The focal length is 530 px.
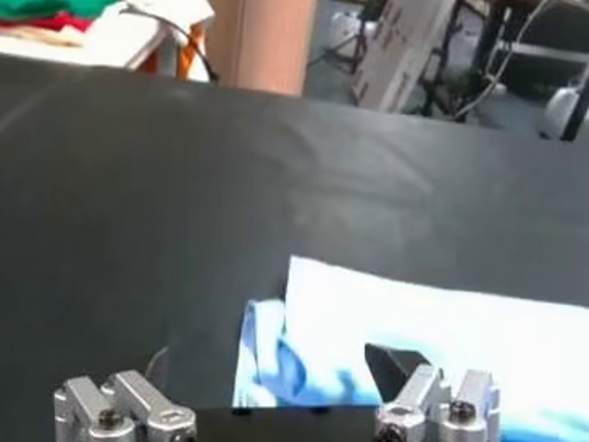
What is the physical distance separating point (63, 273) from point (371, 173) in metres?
0.30

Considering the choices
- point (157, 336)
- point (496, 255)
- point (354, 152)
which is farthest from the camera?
point (354, 152)

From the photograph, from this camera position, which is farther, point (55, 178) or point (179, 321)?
point (55, 178)

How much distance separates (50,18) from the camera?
2.420ft

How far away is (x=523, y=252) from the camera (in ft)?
1.39

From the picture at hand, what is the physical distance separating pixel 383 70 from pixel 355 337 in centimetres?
243.0

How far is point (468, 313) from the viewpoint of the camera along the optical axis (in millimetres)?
336

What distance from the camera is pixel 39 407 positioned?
0.23 metres

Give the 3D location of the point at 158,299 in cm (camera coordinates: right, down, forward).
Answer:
(-8.2, 4.7, 31.4)

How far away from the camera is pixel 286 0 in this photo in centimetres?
141.8

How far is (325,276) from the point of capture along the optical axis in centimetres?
35.1

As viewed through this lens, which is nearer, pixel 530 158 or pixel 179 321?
pixel 179 321

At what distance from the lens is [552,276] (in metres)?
0.40

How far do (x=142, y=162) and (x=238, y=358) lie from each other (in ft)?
0.83

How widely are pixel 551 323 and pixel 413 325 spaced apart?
3.51 inches

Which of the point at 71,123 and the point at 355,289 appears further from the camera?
the point at 71,123

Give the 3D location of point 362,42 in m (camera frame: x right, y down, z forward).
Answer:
(0.352, -0.943, 2.874)

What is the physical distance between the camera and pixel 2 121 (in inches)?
19.80

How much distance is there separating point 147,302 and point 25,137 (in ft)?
0.89

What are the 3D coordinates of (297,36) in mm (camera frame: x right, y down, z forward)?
(5, -501, 1459)

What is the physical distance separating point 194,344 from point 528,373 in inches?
7.17

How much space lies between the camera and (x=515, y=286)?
1.240 ft

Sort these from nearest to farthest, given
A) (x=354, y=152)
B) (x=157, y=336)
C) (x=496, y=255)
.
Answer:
(x=157, y=336), (x=496, y=255), (x=354, y=152)
